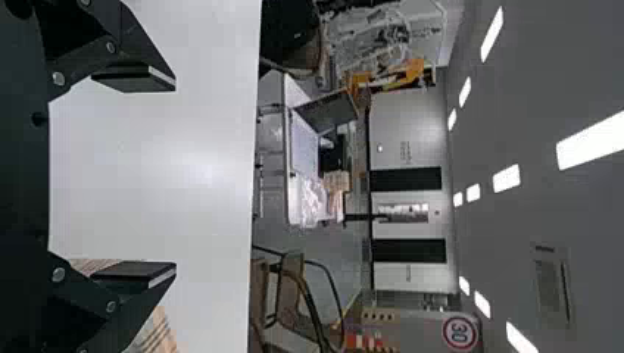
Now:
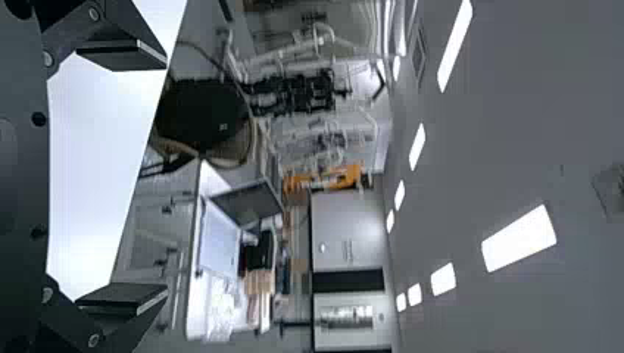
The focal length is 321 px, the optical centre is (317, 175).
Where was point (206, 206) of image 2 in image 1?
[292, 117]
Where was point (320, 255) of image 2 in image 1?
[377, 155]
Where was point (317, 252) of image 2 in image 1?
[374, 152]
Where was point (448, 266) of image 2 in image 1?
[513, 167]
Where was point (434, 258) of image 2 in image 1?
[499, 157]
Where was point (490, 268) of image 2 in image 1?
[563, 167]
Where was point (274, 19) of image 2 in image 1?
out of view
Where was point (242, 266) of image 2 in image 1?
[321, 168]
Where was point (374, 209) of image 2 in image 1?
[435, 107]
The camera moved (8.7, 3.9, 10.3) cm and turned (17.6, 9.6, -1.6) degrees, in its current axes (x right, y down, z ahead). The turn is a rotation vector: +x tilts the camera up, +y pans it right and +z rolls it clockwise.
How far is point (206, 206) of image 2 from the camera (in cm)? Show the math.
In image 1: (292, 117)
Lens distortion: small
With the camera's turn undone = (292, 117) rotated by (-17.6, -9.6, 1.6) degrees = (237, 215)
Parallax in x = 237 - 206 = 31 px
Pixels from centre = 237 - 317 = -80 px
Depth = (focal length × move right - pixels from centre × move ahead) / parallax = (321 × 8.7 - (-80) × 10.3) / 31 = (2792.7 - (-824)) / 31 = 3616.7 / 31 = 116.7 cm
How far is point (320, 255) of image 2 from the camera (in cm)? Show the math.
In image 1: (377, 155)
Lens distortion: small
With the camera's turn undone = (377, 155) rotated by (-17.6, -9.6, 1.6) degrees = (322, 256)
Parallax in x = 322 - 320 = 2 px, too small to triangulate
Depth ≈ 862.5 cm
